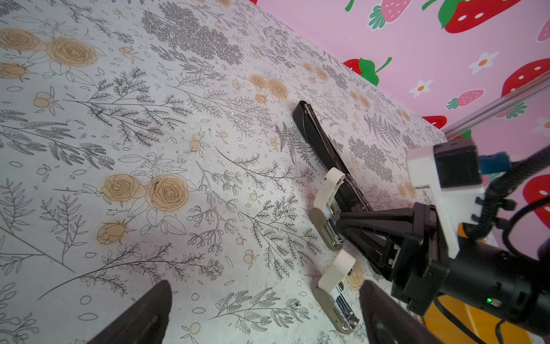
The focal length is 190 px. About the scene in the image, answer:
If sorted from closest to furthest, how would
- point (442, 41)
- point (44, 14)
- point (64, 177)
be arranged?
point (64, 177), point (44, 14), point (442, 41)

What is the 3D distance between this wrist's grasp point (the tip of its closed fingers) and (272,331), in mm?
138

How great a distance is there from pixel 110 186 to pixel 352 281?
12.06 inches

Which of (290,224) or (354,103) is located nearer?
(290,224)

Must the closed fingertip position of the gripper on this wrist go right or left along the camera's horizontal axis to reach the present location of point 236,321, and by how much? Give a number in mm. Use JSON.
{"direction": "left", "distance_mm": 28}

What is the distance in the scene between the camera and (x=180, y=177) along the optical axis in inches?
8.43

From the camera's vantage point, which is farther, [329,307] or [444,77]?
[444,77]

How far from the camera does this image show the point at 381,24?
0.503 metres

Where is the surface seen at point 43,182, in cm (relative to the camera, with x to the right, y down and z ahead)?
(-18.7, 0.2, 16.0)

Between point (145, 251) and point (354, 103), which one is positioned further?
point (354, 103)

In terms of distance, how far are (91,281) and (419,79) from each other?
86.9 centimetres

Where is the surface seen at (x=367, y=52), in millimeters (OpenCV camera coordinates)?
(292, -347, 559)

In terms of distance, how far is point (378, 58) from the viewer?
0.569 m

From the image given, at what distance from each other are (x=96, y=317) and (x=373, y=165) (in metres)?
0.461

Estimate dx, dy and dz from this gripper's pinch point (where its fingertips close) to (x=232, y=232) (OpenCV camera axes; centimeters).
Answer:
(-3.8, 0.5, 12.2)

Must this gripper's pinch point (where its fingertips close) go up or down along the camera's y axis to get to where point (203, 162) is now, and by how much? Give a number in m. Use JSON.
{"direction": "up", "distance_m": 0.070}

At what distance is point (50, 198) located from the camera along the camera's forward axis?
0.159 metres

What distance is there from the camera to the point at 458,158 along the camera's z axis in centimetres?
15.4

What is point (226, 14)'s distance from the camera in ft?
1.248

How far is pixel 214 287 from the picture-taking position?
0.616ft

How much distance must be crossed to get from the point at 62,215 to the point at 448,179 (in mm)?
322

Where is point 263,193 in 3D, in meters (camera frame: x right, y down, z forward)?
(-0.005, 0.017, 0.256)

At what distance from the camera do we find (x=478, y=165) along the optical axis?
150 millimetres

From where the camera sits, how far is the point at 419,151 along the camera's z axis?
0.176 m

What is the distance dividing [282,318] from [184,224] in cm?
13.9

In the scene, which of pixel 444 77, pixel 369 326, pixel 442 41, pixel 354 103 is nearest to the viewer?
pixel 369 326

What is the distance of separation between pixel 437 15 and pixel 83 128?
2.475ft
